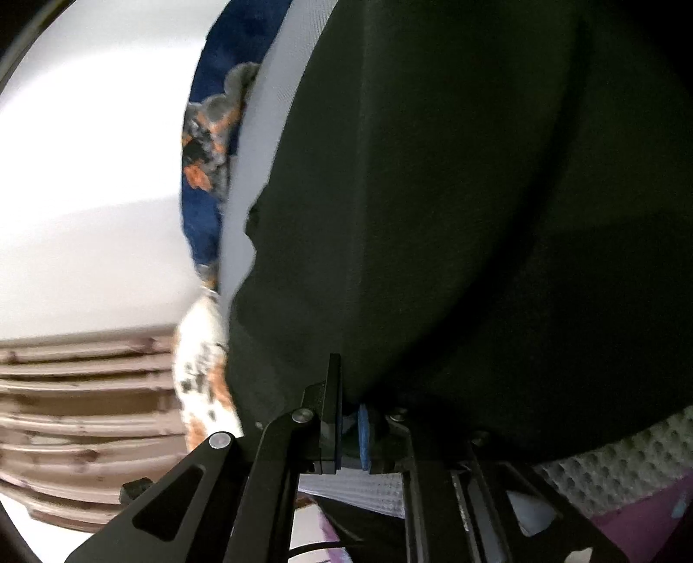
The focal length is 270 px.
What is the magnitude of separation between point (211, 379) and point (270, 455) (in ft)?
2.60

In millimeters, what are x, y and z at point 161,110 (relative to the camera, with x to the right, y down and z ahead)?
(-390, -390, 363)

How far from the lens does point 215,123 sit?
0.37 m

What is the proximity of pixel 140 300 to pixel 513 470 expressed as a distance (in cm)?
118.0

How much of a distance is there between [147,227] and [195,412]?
61.8 centimetres

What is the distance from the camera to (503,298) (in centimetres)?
6.7

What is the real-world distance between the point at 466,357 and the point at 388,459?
0.129 feet

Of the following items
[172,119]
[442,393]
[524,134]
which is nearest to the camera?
[524,134]

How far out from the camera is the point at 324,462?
0.214 feet

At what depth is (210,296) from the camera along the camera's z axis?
31.79 inches

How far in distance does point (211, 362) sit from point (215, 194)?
496 millimetres

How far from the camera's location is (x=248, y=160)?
1.160 ft

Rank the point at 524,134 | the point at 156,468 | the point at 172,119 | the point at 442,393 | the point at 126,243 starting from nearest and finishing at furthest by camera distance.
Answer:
the point at 524,134, the point at 442,393, the point at 172,119, the point at 126,243, the point at 156,468

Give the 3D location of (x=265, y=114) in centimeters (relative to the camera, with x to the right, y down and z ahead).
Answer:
(-10.2, -23.1, 27.6)

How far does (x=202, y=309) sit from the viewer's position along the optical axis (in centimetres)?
79.8

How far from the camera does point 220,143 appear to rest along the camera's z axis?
41.3cm

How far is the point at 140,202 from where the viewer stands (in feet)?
1.74

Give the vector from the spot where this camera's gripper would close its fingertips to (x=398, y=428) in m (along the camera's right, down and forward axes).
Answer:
(0.016, 0.006, -0.054)

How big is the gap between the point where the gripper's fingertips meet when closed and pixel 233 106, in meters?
0.48

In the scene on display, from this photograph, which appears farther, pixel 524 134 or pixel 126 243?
pixel 126 243

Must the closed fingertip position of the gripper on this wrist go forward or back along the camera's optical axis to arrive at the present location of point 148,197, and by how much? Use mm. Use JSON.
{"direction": "forward", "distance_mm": 402}

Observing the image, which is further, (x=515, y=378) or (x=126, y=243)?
(x=126, y=243)

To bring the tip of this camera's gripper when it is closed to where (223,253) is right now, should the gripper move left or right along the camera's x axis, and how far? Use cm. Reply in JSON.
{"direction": "left", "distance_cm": 30.6}

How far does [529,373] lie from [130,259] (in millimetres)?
978

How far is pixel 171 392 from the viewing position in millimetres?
936

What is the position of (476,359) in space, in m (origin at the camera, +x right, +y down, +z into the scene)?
(0.041, 0.020, 0.074)

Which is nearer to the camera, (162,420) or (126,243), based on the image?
(126,243)
